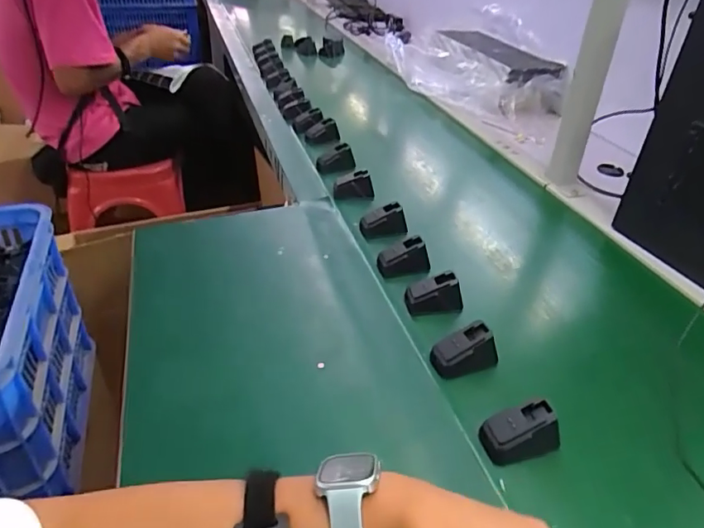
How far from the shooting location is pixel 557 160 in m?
0.93

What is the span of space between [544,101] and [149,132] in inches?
44.06

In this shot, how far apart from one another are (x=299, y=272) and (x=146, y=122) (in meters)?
1.12

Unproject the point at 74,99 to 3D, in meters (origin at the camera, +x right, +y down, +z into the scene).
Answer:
(-0.728, -0.433, 1.380)

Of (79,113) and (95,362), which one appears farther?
(79,113)

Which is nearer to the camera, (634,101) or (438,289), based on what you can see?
(438,289)

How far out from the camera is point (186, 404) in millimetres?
527

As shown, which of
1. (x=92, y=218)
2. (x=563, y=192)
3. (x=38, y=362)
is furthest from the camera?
(x=92, y=218)

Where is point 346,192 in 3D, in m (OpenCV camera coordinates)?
(-0.009, -0.120, 0.854)

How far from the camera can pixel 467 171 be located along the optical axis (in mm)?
1180

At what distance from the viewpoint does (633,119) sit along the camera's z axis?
0.92 meters

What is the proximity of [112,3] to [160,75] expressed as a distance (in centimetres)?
124.8

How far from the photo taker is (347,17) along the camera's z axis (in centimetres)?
209.4

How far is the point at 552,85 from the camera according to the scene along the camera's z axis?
119.7 cm

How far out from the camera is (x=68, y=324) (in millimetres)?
883

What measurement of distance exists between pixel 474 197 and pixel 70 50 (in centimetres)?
101.6

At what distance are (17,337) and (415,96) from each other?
1074 millimetres

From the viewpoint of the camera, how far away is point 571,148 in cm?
90.1

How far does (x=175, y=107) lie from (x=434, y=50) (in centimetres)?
81.9

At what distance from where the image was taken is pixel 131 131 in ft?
5.00

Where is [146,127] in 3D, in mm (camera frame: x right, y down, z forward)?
(-610, -407, 1545)

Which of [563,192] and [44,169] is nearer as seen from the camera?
[563,192]

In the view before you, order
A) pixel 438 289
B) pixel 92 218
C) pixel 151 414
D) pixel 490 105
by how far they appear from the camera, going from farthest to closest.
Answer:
pixel 92 218
pixel 490 105
pixel 438 289
pixel 151 414
